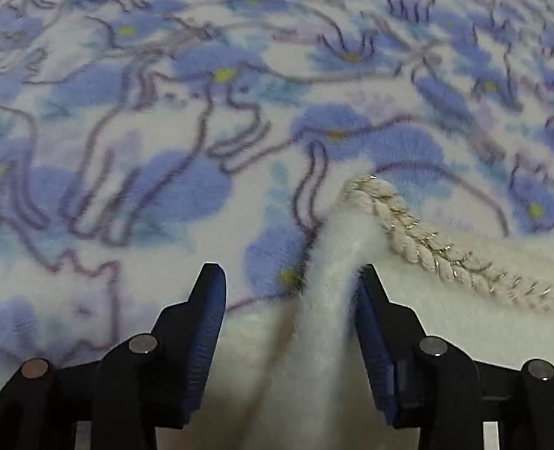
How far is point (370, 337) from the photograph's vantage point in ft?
0.305

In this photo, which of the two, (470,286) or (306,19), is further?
(306,19)

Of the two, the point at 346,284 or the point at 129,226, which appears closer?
the point at 346,284

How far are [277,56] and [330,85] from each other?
39 millimetres

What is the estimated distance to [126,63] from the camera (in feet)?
0.628

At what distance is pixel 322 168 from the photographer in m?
0.172

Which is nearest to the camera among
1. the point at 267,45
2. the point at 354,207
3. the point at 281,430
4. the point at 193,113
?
the point at 281,430

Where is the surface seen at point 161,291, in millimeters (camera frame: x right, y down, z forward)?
(-43, 26, 136)

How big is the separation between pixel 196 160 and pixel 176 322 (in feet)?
0.311

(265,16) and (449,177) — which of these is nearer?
(449,177)

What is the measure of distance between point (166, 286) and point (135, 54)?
14.5cm

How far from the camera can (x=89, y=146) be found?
16.1cm

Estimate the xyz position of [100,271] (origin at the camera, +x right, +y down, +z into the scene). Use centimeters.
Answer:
(-6.9, 2.0, 13.5)

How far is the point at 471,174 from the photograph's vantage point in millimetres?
182

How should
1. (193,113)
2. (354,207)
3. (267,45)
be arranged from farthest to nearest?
(267,45) → (193,113) → (354,207)

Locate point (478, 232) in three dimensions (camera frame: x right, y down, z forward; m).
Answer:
(0.097, 0.006, 0.162)

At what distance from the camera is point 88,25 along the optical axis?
0.207 m

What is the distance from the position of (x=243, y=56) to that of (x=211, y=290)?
15.6 cm

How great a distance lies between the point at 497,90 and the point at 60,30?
317mm

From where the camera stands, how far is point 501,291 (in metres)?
0.131

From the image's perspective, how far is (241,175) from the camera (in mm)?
165

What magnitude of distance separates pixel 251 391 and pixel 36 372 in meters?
0.072

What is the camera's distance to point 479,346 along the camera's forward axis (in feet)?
0.392
